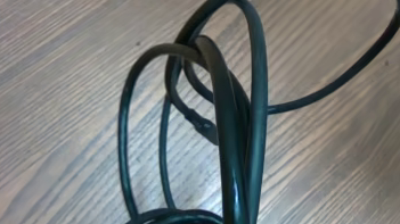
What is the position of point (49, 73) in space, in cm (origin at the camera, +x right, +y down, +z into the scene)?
(-14.3, -3.6, 37.9)

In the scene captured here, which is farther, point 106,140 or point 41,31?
point 41,31

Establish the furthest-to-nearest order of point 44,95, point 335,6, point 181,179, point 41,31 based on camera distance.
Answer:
1. point 335,6
2. point 41,31
3. point 44,95
4. point 181,179

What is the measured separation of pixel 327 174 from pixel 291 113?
0.238 feet

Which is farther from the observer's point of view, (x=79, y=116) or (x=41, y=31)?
(x=41, y=31)

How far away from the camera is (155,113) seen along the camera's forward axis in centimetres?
36.9

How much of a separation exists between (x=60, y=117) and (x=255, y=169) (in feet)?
1.05

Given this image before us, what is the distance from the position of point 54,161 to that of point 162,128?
0.10 meters

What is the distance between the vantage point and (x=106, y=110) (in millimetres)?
368

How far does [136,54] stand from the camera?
0.39m

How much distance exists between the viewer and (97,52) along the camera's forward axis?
38.9 cm

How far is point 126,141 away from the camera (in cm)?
35.6

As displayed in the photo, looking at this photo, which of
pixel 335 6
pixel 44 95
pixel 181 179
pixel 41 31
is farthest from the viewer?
pixel 335 6

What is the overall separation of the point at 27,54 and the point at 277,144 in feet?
0.85

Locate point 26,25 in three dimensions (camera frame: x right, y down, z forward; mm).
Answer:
(-170, -85, 396)

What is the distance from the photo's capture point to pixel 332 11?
1.386ft

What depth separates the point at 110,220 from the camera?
0.33m

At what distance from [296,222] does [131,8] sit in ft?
0.91

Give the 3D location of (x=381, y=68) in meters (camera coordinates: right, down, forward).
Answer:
(0.204, -0.049, 0.400)

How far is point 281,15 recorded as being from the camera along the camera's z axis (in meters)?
0.42

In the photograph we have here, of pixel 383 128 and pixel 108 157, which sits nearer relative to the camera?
pixel 108 157

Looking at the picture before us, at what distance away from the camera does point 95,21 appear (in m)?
0.40

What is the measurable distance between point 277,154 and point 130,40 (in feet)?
0.62
